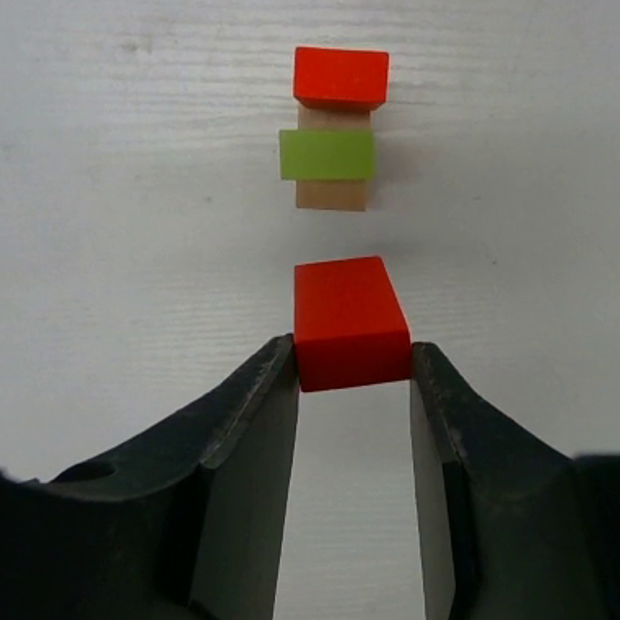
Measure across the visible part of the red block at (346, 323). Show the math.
Real size ≈ 2.4 cm
Edge pixels: (294, 329), (404, 317)
Size in pixels = √((404 - 294)² + (329 - 317)²) = 111 px
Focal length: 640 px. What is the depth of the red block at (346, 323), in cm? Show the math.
Distance = focal length · real size / size in pixels = 640 · 2.4 / 111 = 13.8 cm
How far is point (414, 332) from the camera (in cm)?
25.7
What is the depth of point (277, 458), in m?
0.113
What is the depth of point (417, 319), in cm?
25.5
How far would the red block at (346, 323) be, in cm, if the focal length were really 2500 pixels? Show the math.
Distance = focal length · real size / size in pixels = 2500 · 2.4 / 111 = 54.1 cm
